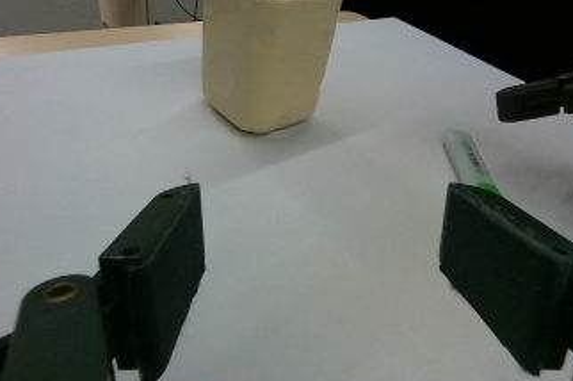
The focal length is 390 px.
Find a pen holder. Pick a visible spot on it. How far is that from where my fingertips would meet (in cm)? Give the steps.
Where the fingertips would meet: pixel (324, 207), depth ≈ 11.4 cm
Pen holder: pixel (271, 8), depth ≈ 24.8 cm
Ahead = object depth − fingertip depth = 24.8 − 11.4 = 13.4 cm
Right of the fingertips ≈ -2.3 cm
Down from the fingertips ≈ -11.9 cm
Total distance = √(ahead² + right² + down²) = √(13.4² + (-2.3)² + (-11.9)²) = 18.1 cm
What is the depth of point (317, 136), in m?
0.339
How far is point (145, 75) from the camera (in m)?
0.370
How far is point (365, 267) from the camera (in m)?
0.237
